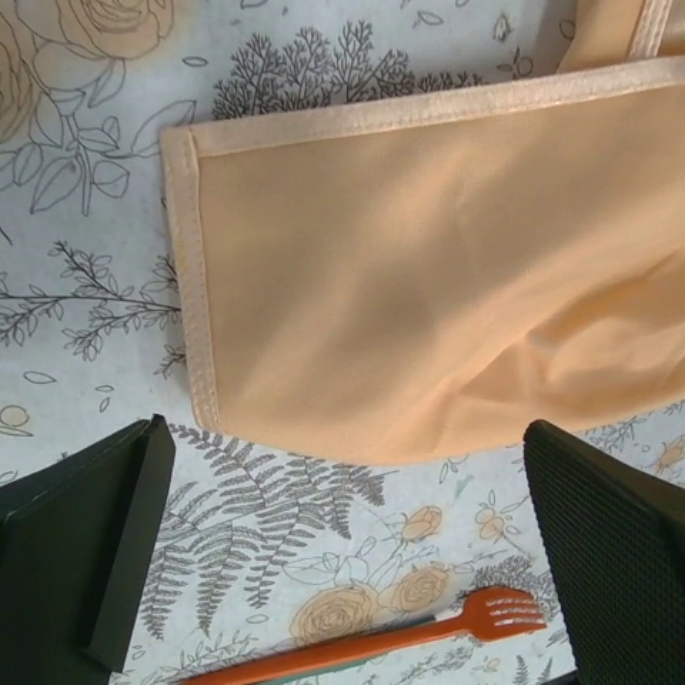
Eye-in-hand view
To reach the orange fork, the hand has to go right.
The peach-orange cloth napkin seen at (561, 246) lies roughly 8 cm from the fingertips.
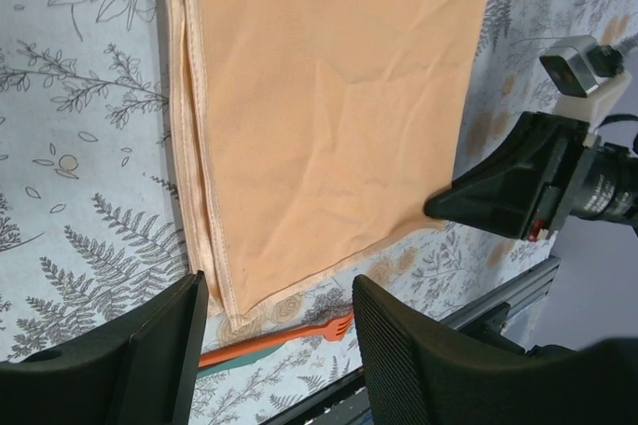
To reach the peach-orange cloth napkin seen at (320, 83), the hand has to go right.
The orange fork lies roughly 20 cm from the fingertips.
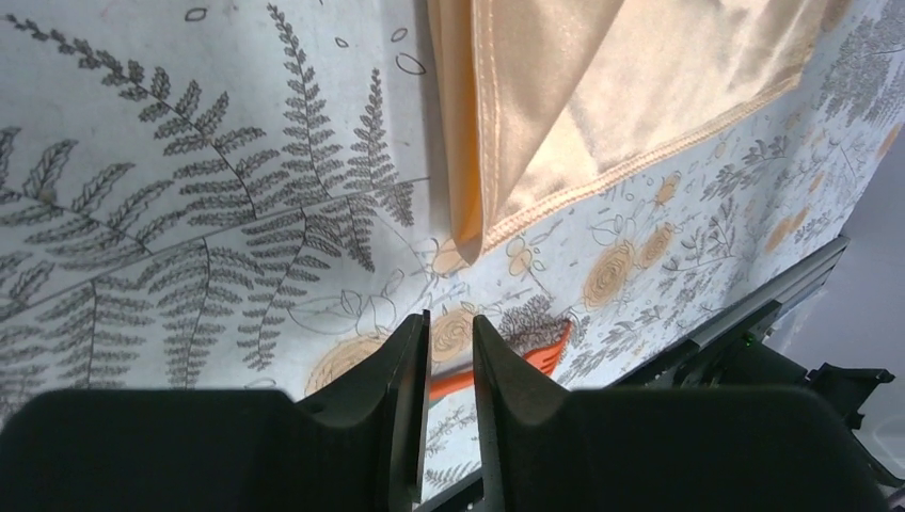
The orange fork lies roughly 6 cm from the fingertips.
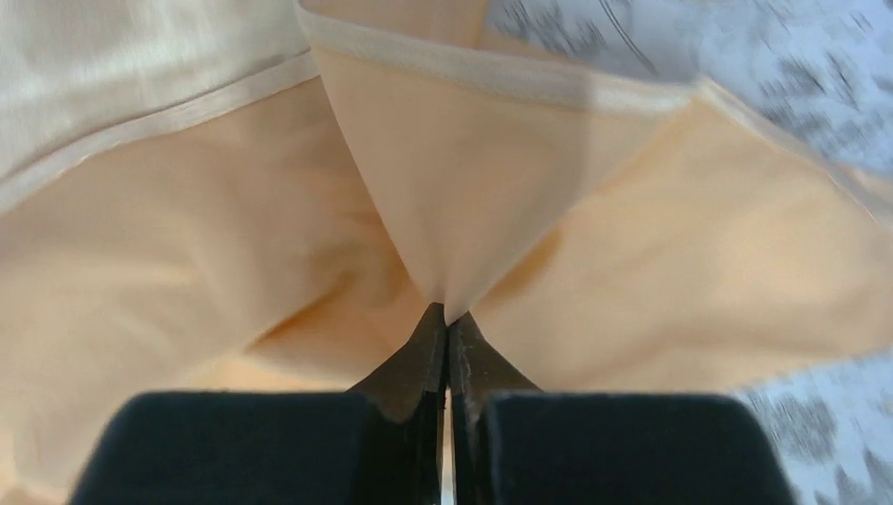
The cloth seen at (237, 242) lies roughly 10 cm from the fingertips.
